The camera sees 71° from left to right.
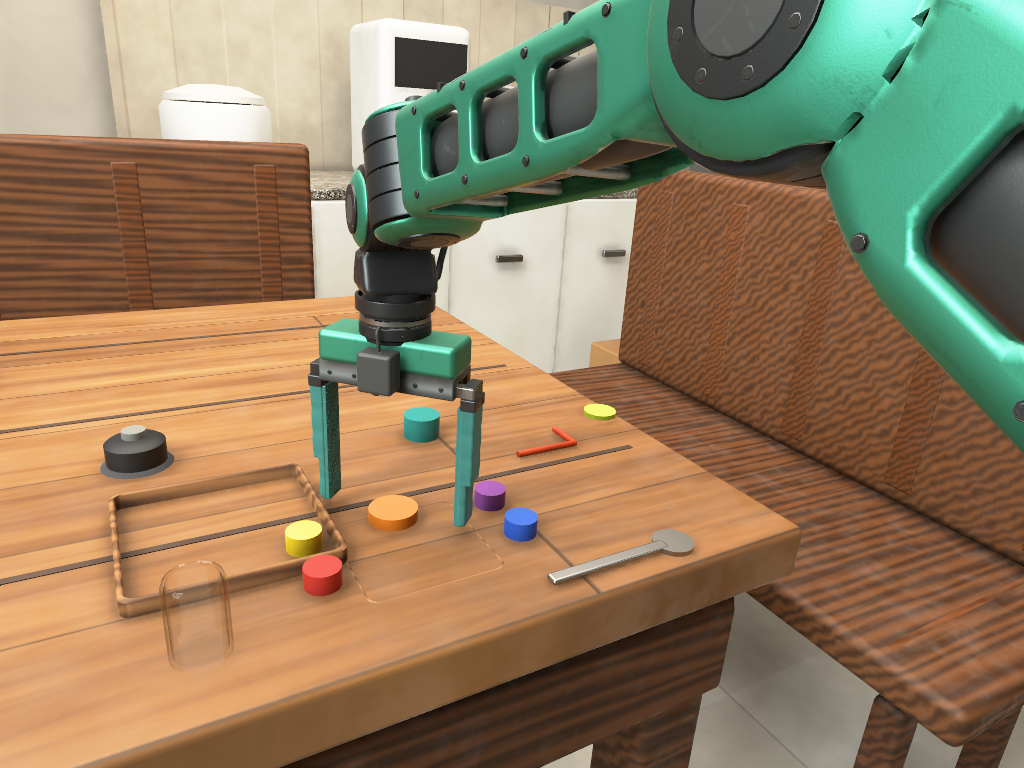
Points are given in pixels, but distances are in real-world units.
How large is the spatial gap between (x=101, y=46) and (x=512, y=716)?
292.3 centimetres

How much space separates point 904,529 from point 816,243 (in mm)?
575

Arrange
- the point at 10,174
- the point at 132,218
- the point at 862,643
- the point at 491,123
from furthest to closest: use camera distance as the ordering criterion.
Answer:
the point at 132,218
the point at 10,174
the point at 862,643
the point at 491,123

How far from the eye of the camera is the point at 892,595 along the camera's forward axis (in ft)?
3.602

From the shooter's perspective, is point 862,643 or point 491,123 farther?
point 862,643

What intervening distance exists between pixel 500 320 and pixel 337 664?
248.5cm

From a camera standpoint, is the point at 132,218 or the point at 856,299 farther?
the point at 132,218

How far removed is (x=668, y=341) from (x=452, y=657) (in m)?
1.430

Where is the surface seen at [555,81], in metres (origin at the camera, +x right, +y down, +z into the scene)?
(0.021, -0.147, 0.347)

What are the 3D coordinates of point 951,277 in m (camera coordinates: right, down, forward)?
(0.119, -0.029, 0.194)

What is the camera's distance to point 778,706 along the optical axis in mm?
1563

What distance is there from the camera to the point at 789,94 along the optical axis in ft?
0.705

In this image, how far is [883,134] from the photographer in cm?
19.9

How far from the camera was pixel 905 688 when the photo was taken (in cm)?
93.9

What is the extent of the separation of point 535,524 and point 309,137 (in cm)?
270.9

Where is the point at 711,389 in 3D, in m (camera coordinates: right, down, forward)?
(0.487, 0.013, 1.745)

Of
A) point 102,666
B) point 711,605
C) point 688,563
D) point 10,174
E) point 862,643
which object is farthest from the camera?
point 10,174

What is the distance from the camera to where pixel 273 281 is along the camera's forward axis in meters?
1.933

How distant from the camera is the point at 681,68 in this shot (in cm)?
24.5

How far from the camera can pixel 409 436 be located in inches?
34.02

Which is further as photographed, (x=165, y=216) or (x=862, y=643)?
(x=165, y=216)

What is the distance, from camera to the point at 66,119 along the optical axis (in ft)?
8.673

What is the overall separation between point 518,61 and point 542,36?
1.9 cm
